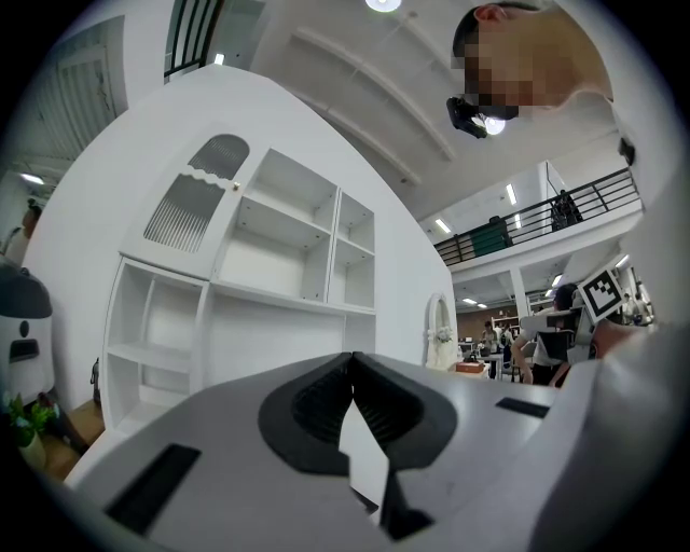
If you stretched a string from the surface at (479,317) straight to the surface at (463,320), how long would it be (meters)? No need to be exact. 0.7 metres
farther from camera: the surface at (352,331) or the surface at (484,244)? the surface at (484,244)
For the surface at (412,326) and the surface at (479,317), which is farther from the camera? It would be the surface at (479,317).
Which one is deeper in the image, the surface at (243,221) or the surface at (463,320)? The surface at (463,320) is the more distant one.
